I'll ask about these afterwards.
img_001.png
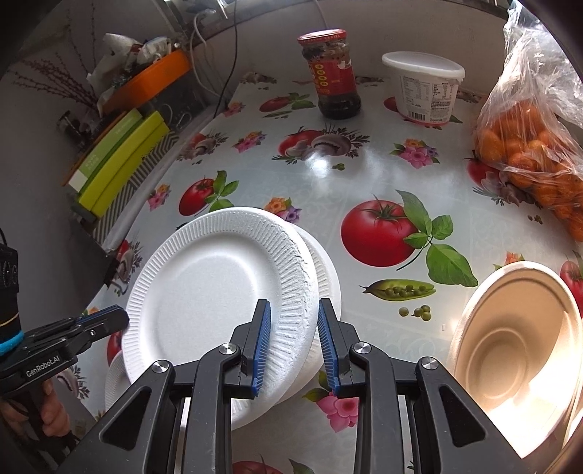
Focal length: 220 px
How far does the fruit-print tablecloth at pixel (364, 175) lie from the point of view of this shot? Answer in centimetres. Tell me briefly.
That's 22.1 centimeters.
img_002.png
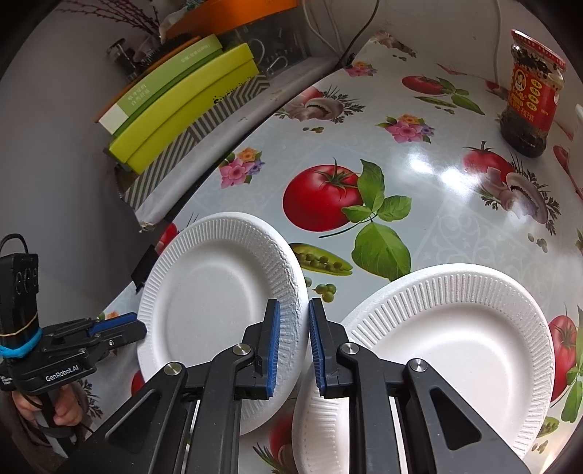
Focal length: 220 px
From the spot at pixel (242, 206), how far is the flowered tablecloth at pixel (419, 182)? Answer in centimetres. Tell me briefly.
Best guess: 15.8 centimeters.
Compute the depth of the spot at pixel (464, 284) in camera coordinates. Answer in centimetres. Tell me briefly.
The spot at pixel (464, 284) sits about 10.1 centimeters away.
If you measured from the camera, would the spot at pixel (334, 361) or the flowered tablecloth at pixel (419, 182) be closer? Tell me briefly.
The spot at pixel (334, 361) is in front.
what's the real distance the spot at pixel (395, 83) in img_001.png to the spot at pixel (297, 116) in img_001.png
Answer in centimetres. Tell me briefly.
About 17.0 centimeters apart.
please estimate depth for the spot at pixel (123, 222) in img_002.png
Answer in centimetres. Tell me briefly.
It's roughly 76.2 centimeters from the lens.
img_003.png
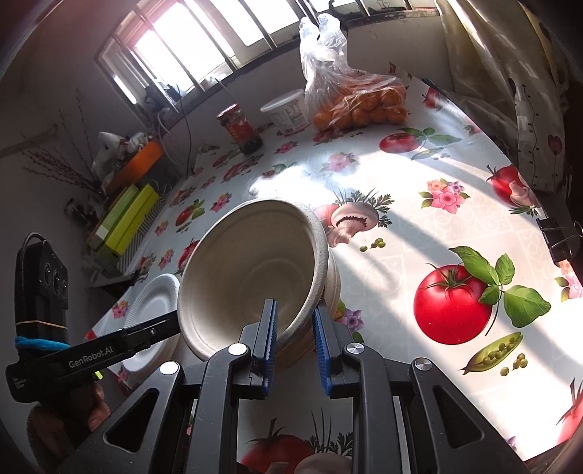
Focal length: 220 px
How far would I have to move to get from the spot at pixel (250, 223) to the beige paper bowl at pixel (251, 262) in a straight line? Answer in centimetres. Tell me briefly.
Straight line: 3.7 centimeters.
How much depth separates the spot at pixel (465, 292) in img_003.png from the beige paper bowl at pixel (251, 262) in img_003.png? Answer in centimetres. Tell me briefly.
7.2 centimeters, approximately.
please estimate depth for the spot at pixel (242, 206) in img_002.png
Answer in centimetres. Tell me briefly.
I'd say 20.4 centimeters.
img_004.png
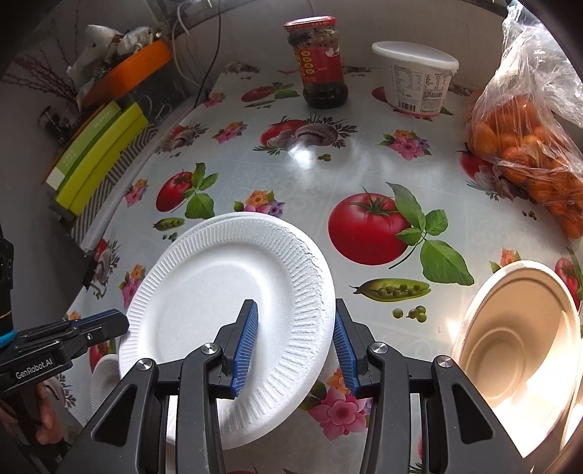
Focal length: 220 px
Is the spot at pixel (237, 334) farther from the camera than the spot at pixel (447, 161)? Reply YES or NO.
NO
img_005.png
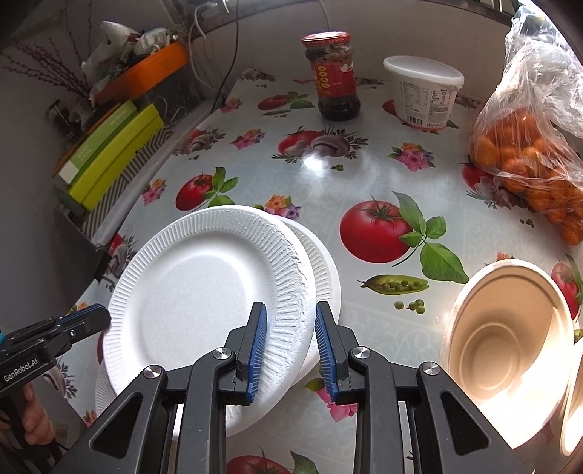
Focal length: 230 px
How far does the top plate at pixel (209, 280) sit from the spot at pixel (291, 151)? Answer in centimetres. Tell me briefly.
I get 21.3 centimeters.
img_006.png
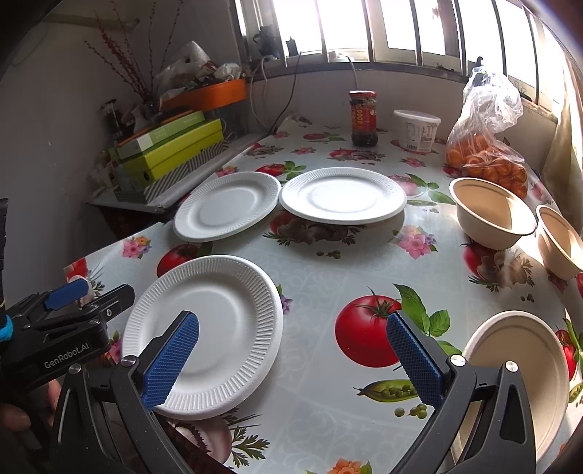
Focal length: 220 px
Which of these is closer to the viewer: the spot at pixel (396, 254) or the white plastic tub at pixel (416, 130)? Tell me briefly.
The spot at pixel (396, 254) is closest.
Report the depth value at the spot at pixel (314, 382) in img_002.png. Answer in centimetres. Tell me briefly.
About 10.1 centimeters from the camera.
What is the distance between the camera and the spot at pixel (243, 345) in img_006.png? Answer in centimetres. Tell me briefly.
About 17.2 centimeters from the camera.
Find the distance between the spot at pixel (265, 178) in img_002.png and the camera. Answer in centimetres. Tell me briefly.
Roughly 21.1 centimeters.
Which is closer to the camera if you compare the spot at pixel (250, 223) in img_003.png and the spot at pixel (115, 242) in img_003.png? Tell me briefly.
Going with the spot at pixel (250, 223) in img_003.png.
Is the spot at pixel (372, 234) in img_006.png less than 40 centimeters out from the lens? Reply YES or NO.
YES
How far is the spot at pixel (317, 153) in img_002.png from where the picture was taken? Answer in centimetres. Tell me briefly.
It's about 20.3 centimeters away.
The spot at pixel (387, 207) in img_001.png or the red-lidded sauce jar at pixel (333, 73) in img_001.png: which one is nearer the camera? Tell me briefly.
Should be the spot at pixel (387, 207) in img_001.png.
